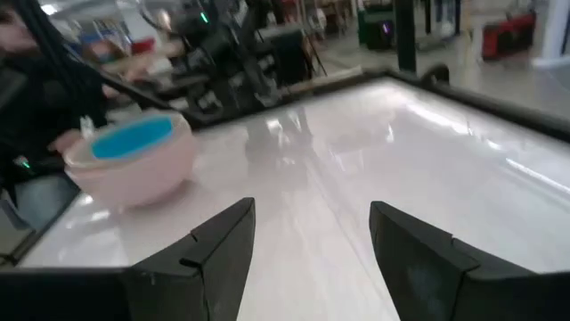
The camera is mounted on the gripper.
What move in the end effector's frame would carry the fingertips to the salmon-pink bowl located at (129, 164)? Left 21.4 centimetres, down 7.9 centimetres and forward 25.3 centimetres
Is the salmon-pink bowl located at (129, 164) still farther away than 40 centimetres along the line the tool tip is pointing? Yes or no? No
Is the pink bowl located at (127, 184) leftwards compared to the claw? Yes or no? Yes
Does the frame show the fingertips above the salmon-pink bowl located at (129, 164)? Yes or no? No
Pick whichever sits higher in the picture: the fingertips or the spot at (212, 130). The spot at (212, 130)
